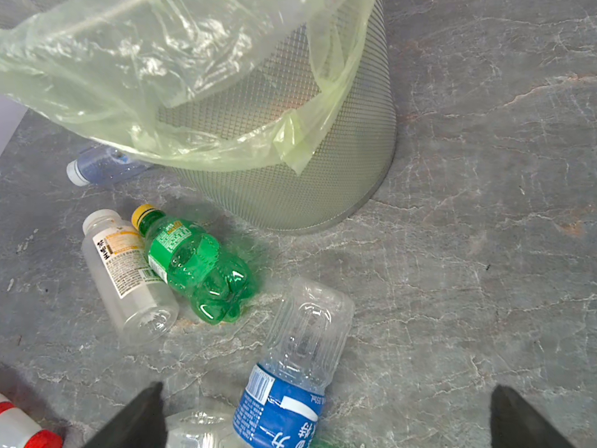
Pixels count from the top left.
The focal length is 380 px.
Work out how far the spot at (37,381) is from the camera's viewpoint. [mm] 461 mm.
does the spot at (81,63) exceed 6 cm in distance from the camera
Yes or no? Yes.
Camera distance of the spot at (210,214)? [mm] 453 mm.
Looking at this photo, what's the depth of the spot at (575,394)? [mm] 277 mm.
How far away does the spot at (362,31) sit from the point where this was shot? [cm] 20.5 cm.
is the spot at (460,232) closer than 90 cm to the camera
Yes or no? Yes.
